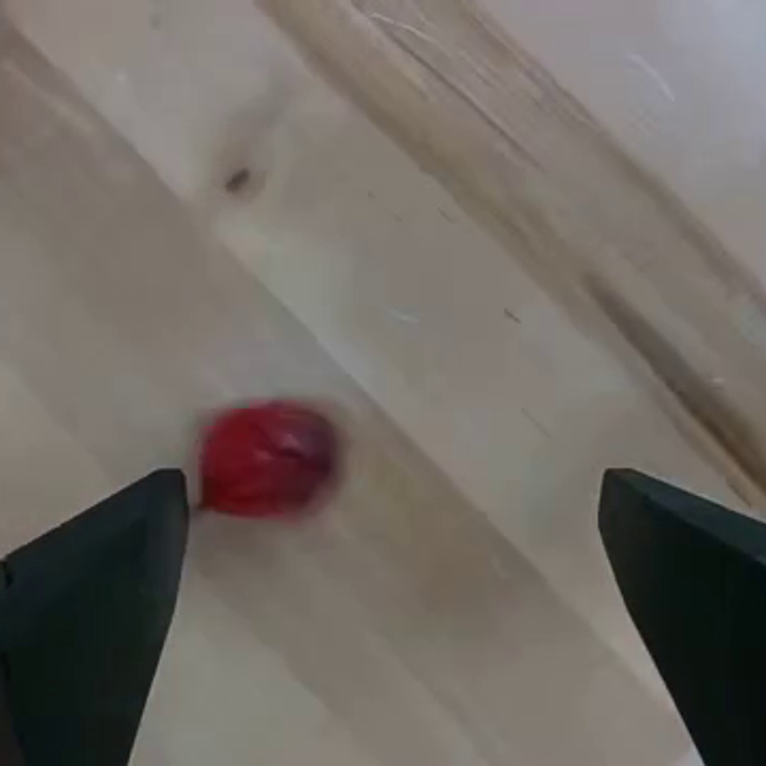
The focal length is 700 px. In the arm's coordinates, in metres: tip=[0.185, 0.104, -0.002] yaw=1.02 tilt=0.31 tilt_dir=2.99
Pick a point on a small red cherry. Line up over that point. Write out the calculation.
Small red cherry: at (269, 460)
Spot straight below the gripper: (418, 484)
Gap right in the image ≈ -0.025 m
Gap up in the image ≈ 0.005 m
Image right, in the arm's axes = (cos(yaw), sin(yaw)) = (cos(1.02), sin(1.02)) = (0.523, 0.852)
Image up, in the arm's axes = (-sin(yaw), cos(yaw)) = (-0.852, 0.523)
Move = gap right × image right + gap up × image up = -0.025 × (0.523, 0.852) + 0.005 × (-0.852, 0.523) = (-0.017, -0.019) m
New position = tip + move = (0.185, 0.104) + (-0.017, -0.019) = (0.168, 0.085) m
Length of the move = √((-0.017)² + (-0.019)²) = 0.025 m
Already lined up (within 0.02 m)? 0.025 ≥ 0.02, so no
